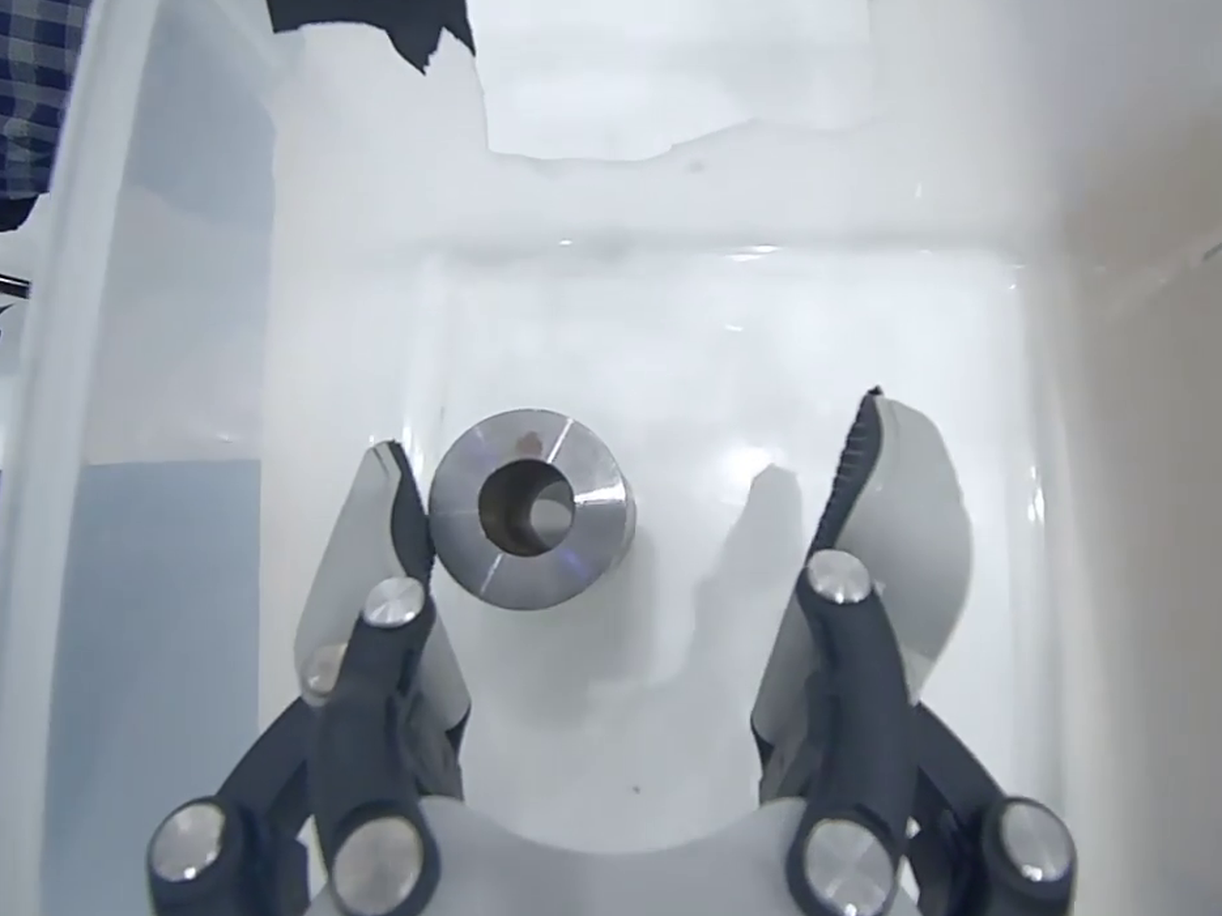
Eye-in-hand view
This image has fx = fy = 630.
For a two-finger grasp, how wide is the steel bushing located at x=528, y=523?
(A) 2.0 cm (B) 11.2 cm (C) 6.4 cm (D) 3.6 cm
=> D
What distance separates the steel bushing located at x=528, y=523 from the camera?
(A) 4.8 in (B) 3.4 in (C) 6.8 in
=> A
